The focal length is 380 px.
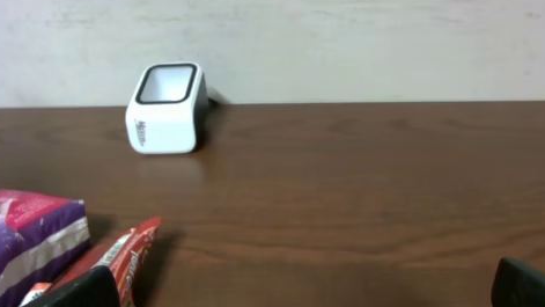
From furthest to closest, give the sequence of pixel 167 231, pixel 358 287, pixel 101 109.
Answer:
pixel 101 109
pixel 167 231
pixel 358 287

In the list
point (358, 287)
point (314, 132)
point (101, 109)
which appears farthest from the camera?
point (101, 109)

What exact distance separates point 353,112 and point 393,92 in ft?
0.25

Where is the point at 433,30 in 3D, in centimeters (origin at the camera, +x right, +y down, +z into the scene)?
(22.9, -17.4, 52.1)

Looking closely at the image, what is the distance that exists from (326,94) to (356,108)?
0.05 metres

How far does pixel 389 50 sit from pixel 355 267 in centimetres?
35.8

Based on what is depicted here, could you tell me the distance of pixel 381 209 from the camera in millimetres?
364

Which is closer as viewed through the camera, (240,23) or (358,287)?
(358,287)

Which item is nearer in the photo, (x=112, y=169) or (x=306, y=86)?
(x=112, y=169)

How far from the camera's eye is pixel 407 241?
32.3cm

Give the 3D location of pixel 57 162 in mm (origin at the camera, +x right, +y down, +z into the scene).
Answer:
(-279, 12, 505)

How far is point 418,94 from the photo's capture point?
57.0 centimetres

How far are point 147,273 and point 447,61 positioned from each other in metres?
0.48

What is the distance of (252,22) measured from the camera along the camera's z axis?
0.56 meters

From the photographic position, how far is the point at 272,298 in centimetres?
28.7

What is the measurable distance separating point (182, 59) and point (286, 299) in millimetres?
434

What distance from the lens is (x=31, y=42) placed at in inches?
24.53

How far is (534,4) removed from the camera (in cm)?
48.3

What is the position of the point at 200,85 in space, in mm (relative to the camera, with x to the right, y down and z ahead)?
(-95, -91, 512)

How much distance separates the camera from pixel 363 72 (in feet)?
1.86

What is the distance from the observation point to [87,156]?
510mm

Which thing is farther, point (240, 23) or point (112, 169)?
point (240, 23)

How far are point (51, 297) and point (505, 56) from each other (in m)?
0.61
